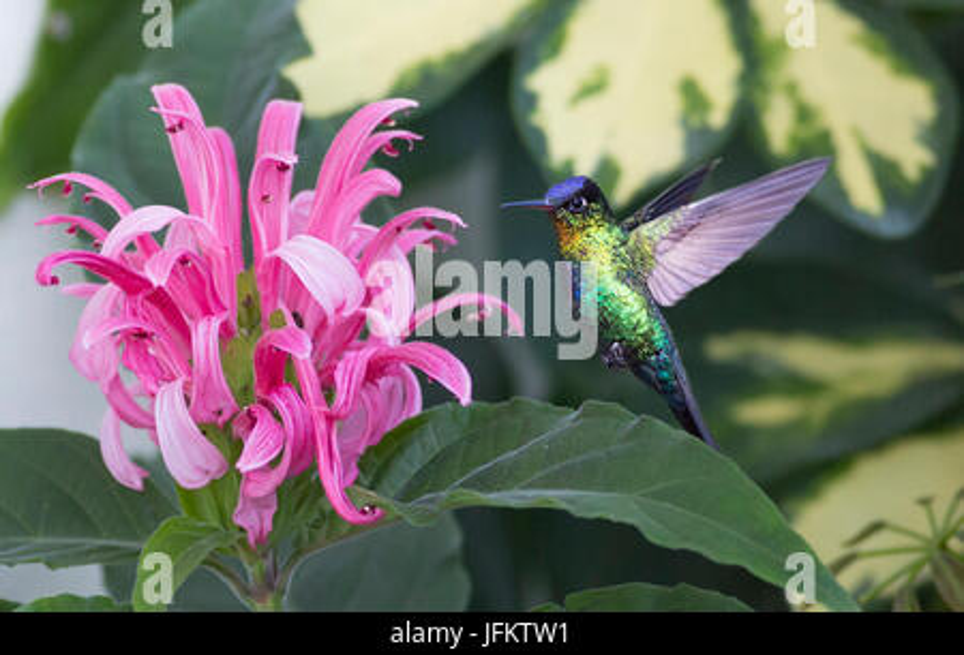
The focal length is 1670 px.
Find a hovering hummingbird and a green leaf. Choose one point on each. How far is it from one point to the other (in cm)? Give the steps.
Hovering hummingbird: at (665, 262), depth ~ 53.9 cm
Green leaf: at (588, 480), depth ~ 49.4 cm
Offset in the image plane ~ 7.2 cm
Depth offset = 53.9 - 49.4 = 4.5 cm
Straight-line distance = sqrt(offset in the image plane**2 + depth offset**2) = sqrt(7.2**2 + 4.5**2) = 8.5 cm
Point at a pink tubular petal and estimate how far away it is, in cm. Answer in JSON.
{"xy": [273, 176], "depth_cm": 51.6}
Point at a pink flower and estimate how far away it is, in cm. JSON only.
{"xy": [258, 315], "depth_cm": 51.7}
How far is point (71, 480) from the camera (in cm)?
56.1
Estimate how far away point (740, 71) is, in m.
0.683
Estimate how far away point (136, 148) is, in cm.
61.4
